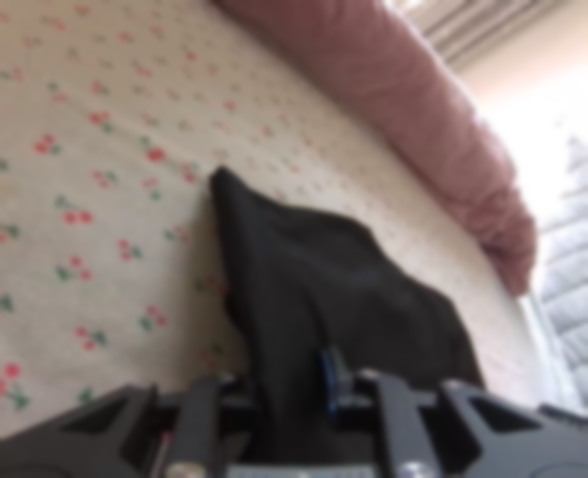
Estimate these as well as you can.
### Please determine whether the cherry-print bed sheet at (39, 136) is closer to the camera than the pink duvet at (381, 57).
yep

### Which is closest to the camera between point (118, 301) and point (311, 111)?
point (118, 301)

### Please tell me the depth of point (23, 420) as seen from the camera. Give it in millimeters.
roughly 96 mm

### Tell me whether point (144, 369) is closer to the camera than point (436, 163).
yep

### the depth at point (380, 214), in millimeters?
roughly 457 mm

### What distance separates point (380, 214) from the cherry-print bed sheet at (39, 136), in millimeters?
roughly 374 mm

